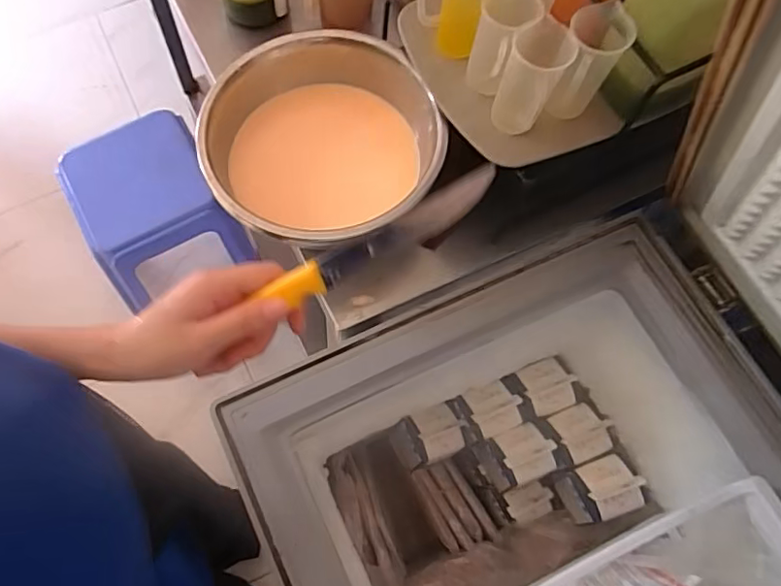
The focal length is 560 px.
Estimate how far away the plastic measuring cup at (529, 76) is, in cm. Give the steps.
Opposite edges: (561, 23), (496, 130)
Physical size ≈ 11.3 cm
Apparent size = √((561 − 496)² + (130 − 23)²) = 125 px
Distance from the camera = focal length × physical size ÷ apparent size = 560 × 11.3 ÷ 125 = 50.6 cm
